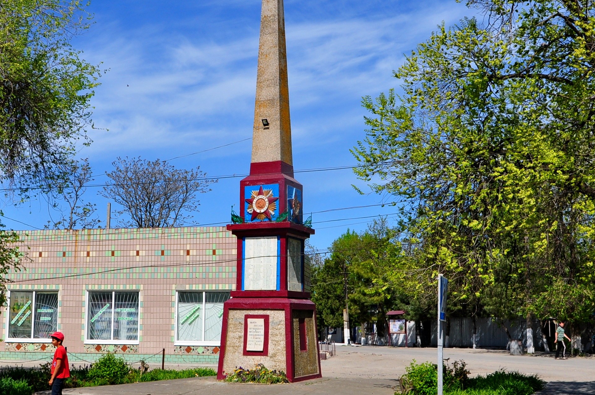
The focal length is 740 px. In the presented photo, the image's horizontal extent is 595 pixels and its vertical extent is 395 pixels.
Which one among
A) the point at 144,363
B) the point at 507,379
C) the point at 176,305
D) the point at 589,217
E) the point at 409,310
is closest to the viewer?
the point at 589,217

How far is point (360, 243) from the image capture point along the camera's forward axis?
75464 millimetres

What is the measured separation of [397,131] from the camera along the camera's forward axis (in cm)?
1602

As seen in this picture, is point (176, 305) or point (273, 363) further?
point (176, 305)

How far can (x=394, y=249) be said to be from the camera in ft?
53.0

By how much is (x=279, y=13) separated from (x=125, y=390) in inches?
440

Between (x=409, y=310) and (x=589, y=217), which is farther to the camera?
(x=409, y=310)

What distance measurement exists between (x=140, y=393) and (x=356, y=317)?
54.7 meters

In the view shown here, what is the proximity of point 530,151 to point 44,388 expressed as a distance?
1206cm

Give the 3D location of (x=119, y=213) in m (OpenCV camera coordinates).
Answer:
(-13.28, 1.17, 55.06)

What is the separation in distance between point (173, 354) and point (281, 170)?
12.3 metres

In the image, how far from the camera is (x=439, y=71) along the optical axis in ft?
51.4

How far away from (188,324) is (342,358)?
11247mm

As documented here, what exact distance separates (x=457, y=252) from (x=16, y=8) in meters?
12.0

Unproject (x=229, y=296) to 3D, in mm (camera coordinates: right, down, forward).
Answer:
(-2744, 3970, 29743)

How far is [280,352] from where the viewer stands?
19654 mm

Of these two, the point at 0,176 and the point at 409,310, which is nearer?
the point at 0,176

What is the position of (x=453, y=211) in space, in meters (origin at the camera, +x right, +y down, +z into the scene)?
(3.28, 0.30, 15.60)

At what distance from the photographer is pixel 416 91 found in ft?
51.8

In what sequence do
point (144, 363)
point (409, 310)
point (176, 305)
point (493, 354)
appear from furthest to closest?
1. point (409, 310)
2. point (493, 354)
3. point (176, 305)
4. point (144, 363)

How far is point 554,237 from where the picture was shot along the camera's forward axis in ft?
47.4

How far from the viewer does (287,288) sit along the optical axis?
20300 millimetres

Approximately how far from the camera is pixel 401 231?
16499 mm
